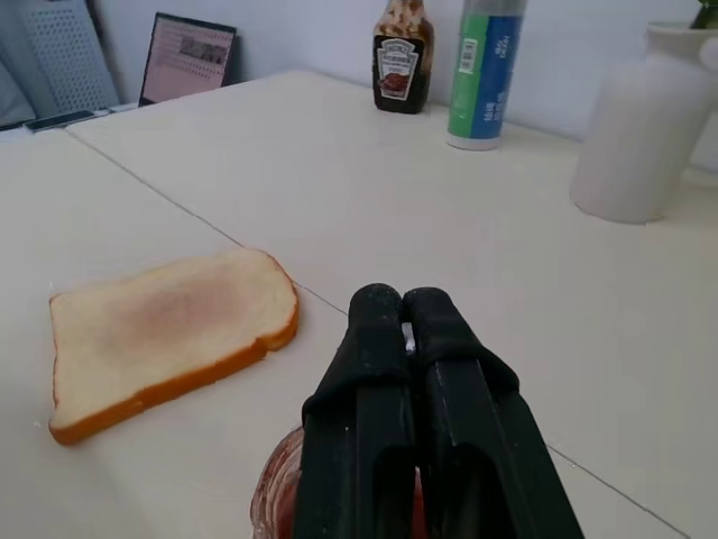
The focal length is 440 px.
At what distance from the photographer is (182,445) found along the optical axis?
0.203 metres

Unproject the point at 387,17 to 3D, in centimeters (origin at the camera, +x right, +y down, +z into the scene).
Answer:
(4.0, -29.4, 51.1)

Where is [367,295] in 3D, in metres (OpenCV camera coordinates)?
(0.003, 0.005, 0.090)

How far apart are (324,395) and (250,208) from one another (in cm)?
33.0

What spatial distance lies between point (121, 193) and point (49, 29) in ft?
3.422

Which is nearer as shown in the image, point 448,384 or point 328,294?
point 448,384

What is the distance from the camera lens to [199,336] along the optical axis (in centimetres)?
23.8

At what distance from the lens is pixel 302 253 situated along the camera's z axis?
323 mm

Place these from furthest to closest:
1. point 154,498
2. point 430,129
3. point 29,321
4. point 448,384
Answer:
point 430,129
point 29,321
point 154,498
point 448,384

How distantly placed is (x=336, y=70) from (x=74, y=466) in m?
0.654

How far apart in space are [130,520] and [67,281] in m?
0.185

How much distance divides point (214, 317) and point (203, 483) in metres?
0.091

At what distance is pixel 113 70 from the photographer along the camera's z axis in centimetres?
126.5

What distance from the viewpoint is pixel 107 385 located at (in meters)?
0.213

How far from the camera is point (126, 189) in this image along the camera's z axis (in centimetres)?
40.7

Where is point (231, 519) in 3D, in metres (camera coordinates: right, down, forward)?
(-0.048, 0.099, 0.176)

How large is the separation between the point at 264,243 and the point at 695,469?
11.02 inches

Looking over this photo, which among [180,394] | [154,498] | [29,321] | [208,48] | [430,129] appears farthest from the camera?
[208,48]

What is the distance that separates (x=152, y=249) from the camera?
0.327 metres

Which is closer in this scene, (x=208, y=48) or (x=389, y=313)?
(x=389, y=313)

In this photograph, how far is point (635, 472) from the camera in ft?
0.631

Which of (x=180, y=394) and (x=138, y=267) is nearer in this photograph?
(x=180, y=394)

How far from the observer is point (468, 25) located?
16.16 inches
